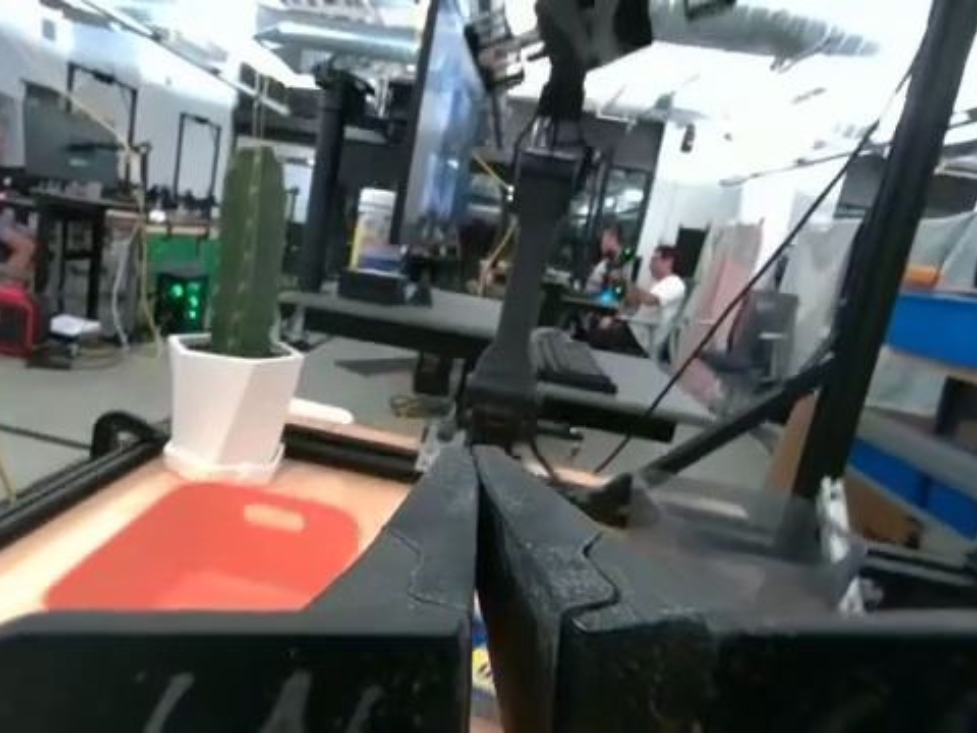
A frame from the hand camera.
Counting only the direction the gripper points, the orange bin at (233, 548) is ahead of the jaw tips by 331 millimeters.
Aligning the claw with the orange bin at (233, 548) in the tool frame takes 149 millimeters to the left and 243 millimeters down.
